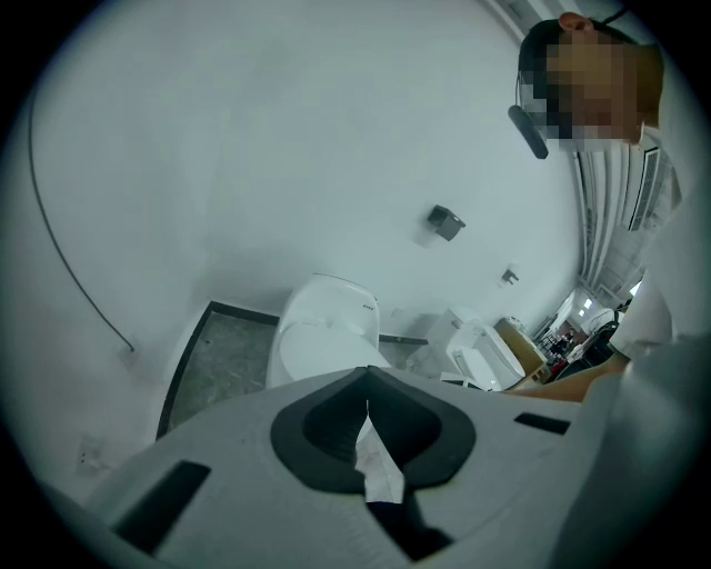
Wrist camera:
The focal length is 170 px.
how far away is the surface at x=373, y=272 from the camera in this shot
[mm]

Around 985 millimetres.

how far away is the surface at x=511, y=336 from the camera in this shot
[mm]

Around 1745 millimetres.

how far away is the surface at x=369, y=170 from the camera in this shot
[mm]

Around 659 millimetres.

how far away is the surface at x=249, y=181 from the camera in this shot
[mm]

Around 569 millimetres.

